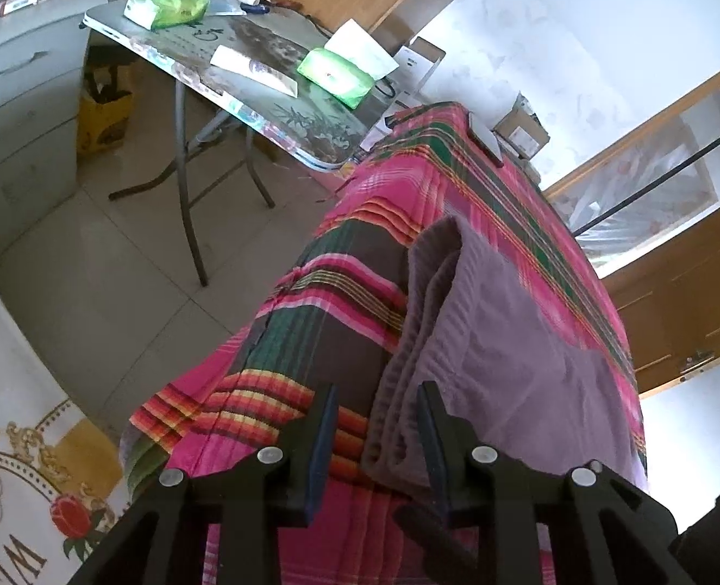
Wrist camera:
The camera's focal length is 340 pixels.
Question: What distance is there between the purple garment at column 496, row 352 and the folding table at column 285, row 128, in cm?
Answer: 38.6 cm.

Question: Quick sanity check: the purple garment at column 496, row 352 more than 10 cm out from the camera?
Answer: Yes.

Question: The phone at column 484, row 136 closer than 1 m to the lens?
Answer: Yes.

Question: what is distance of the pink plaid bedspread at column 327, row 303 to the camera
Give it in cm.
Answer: 15.2 cm.

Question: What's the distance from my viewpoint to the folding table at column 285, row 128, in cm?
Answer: 40.1 cm.

